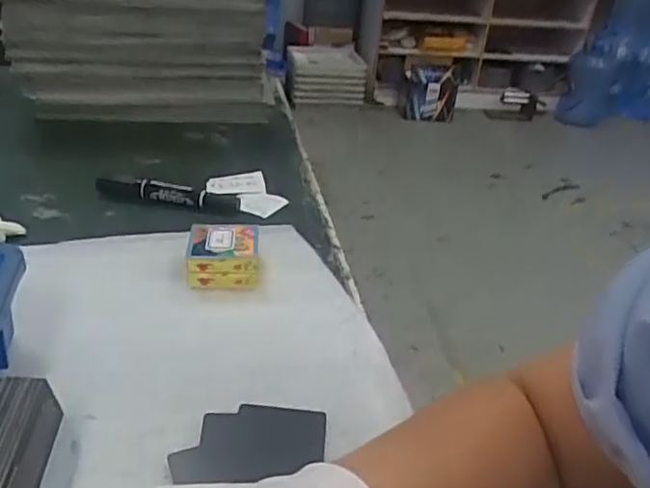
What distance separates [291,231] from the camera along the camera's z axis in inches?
22.72

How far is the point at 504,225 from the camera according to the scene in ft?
6.919

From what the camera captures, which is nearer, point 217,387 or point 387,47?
point 217,387

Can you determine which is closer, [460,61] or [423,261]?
[423,261]

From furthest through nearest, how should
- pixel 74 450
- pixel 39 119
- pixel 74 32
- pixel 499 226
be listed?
pixel 499 226, pixel 39 119, pixel 74 32, pixel 74 450

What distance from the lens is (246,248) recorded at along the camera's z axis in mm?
491

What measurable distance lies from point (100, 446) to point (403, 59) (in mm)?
2643

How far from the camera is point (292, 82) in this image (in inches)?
110.16

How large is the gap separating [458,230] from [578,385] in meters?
1.807

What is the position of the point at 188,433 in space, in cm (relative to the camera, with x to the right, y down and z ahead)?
(-7.9, 11.0, 36.4)

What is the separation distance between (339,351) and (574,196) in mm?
2100

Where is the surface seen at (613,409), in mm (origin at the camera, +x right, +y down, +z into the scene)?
(131, 75, 285)

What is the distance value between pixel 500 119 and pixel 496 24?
403 mm

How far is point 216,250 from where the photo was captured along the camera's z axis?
0.486m

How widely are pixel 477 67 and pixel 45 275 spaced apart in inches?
102.51

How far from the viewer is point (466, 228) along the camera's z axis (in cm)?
210.8

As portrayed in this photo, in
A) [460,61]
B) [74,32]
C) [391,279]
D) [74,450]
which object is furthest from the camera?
[460,61]

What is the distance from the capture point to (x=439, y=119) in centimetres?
277.4

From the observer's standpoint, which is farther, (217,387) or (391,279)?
(391,279)

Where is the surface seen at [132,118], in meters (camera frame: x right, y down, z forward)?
(-0.238, -0.155, 0.775)

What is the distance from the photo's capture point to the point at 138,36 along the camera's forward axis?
70.1 cm

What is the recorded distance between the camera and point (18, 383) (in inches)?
12.46

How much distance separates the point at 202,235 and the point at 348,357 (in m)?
0.161
